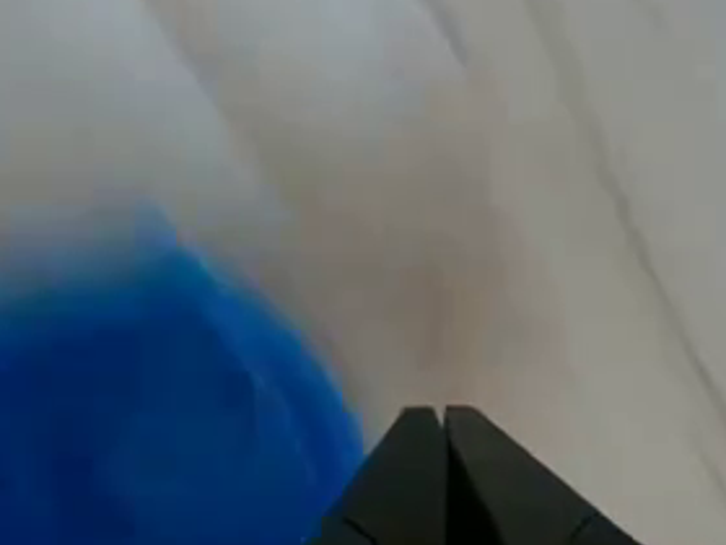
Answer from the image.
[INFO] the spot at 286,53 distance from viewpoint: 0.160 meters
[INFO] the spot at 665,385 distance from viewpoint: 0.178 meters
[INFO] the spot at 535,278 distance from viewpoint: 0.172 meters
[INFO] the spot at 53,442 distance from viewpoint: 0.163 meters
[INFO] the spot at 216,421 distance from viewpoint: 0.167 meters
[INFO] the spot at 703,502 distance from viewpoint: 0.183 meters
